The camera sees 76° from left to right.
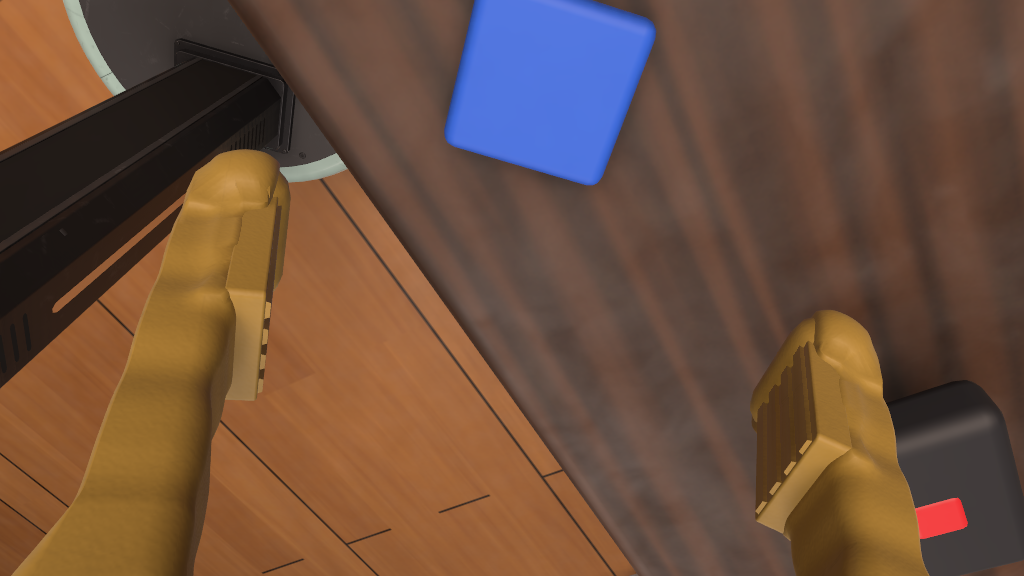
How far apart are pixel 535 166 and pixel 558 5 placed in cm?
5.4

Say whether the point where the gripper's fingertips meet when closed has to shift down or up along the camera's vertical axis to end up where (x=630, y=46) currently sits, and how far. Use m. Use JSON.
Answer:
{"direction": "up", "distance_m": 0.079}

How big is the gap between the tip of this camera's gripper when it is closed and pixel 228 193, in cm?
6.1

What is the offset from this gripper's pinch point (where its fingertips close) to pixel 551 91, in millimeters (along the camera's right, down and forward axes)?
(8, -67, 87)

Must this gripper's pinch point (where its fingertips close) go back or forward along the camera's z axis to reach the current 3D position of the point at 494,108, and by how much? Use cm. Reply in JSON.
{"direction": "forward", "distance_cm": 9.1}

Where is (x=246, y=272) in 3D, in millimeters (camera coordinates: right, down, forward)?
(-39, -2, 97)

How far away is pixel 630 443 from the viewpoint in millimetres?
321

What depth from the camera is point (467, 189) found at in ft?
0.840

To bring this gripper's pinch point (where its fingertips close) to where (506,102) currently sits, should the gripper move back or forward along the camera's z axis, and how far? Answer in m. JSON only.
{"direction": "forward", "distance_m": 0.090}

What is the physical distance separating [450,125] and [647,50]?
7.1 centimetres

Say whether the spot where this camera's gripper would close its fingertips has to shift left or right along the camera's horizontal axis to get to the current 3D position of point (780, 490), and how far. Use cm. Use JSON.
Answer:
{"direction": "right", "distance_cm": 3.9}

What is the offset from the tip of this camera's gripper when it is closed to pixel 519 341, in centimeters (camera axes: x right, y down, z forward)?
(-0.2, 2.3, 15.7)

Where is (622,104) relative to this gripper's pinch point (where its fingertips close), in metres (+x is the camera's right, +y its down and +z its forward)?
(0.032, -0.063, 0.088)

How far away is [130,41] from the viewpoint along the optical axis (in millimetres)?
767

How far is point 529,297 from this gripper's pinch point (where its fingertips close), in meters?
0.145

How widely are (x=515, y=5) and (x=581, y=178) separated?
0.063 m

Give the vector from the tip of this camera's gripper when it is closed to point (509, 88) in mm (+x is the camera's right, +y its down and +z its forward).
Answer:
(-6, -68, 87)

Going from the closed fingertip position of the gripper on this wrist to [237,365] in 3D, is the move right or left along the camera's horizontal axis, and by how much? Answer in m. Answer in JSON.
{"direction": "left", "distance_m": 0.047}

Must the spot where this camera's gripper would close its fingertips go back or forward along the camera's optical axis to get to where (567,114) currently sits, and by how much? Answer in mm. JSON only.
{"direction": "forward", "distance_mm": 91}

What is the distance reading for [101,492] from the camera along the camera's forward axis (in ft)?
0.211
